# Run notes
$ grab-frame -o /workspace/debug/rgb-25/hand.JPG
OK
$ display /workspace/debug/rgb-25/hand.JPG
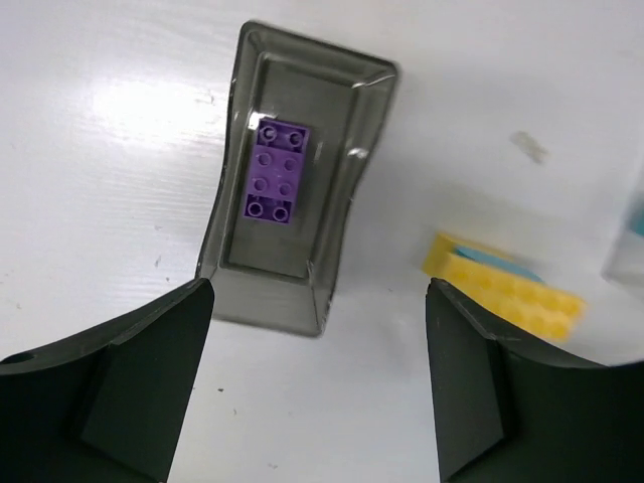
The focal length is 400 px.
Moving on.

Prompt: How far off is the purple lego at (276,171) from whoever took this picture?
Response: 244 mm

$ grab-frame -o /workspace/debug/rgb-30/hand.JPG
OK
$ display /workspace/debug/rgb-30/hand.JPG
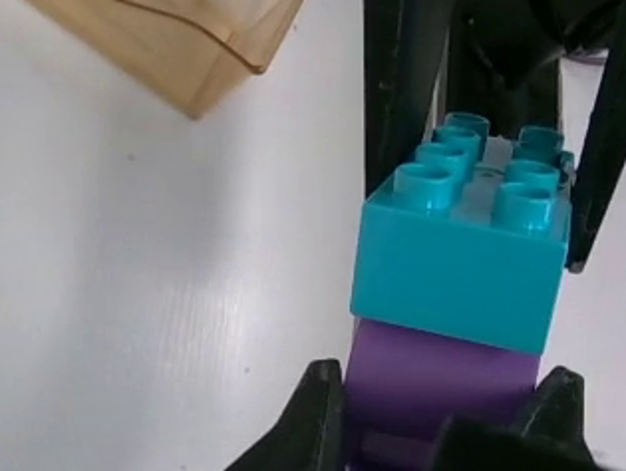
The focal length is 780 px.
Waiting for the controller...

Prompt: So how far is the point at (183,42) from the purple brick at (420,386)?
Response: 275 mm

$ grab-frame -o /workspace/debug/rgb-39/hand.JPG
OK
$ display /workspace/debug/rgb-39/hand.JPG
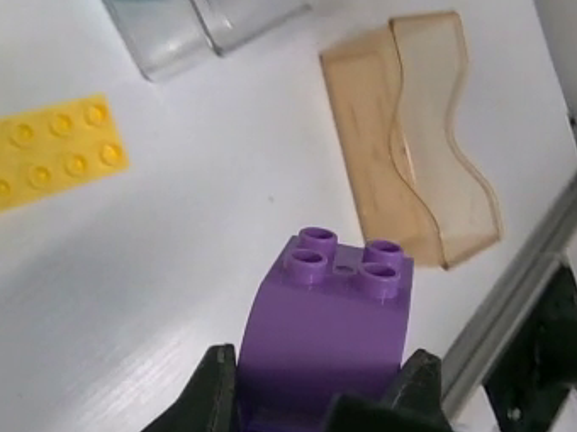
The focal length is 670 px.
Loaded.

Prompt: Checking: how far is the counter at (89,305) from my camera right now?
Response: 326 mm

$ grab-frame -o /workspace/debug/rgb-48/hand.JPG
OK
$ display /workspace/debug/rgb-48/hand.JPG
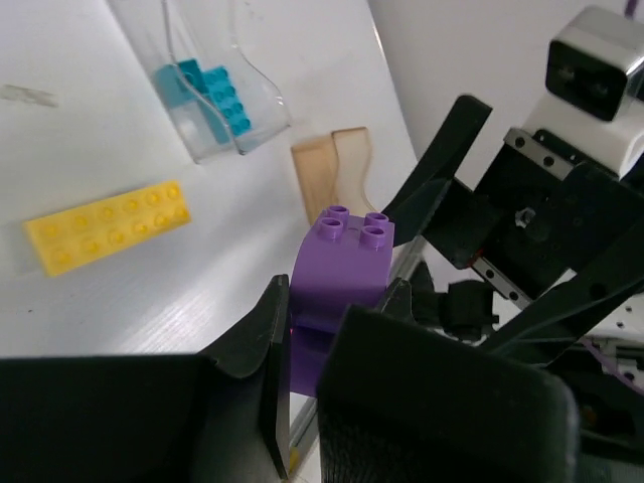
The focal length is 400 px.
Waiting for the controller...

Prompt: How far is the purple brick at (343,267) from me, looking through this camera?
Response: 129 mm

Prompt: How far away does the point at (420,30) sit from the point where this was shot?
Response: 687 mm

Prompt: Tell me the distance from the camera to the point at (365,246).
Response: 140 mm

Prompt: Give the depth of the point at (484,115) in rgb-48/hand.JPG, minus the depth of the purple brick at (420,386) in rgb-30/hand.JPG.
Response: 94 mm

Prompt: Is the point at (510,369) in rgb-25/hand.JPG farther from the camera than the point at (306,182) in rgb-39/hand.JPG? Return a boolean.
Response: False

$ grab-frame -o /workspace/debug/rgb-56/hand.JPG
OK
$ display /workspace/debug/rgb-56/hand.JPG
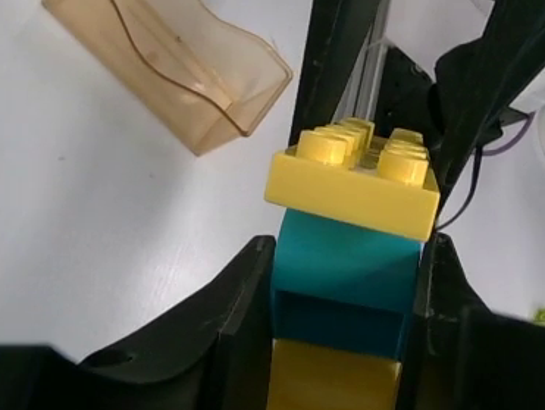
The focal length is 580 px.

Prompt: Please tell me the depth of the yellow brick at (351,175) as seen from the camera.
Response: 107 mm

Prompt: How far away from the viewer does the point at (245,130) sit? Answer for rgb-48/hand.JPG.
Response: 385 mm

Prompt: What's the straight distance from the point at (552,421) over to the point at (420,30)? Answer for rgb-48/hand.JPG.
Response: 777 mm

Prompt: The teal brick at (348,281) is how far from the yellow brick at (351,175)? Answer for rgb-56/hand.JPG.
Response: 26 mm

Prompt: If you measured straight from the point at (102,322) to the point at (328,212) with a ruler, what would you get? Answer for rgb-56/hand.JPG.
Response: 303 mm

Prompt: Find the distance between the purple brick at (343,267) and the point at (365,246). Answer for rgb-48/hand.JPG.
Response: 15 mm

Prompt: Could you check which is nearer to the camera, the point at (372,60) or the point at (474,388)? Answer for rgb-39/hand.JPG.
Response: The point at (372,60)

